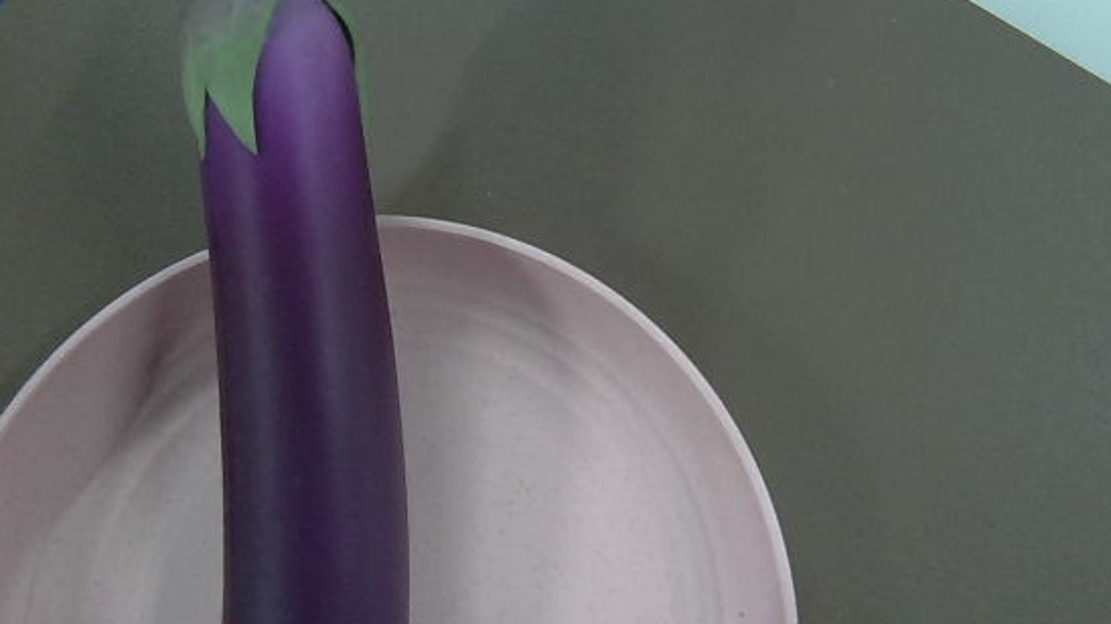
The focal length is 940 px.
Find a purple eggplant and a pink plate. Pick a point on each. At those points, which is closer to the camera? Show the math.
Purple eggplant: pixel (317, 546), depth ~ 19.4 cm
Pink plate: pixel (605, 610), depth ~ 23.4 cm
Depths: 19.4 < 23.4
Closer: purple eggplant
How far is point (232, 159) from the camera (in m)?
0.196
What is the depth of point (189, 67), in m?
0.200
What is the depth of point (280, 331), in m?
0.196
